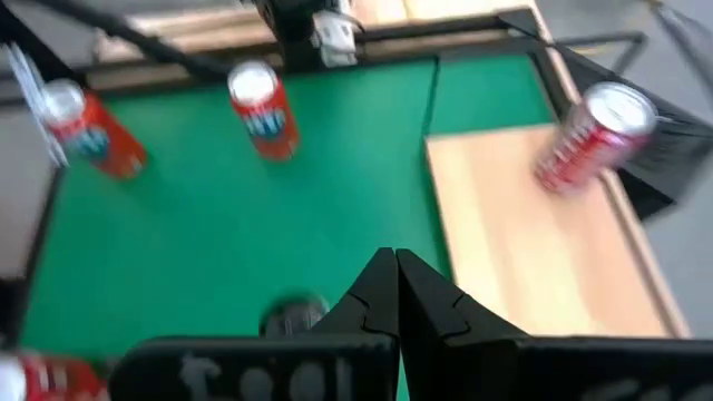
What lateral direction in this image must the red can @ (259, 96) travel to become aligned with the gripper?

right

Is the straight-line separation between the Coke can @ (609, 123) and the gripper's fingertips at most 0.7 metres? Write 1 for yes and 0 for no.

1

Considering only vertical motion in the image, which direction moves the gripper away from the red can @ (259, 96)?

down

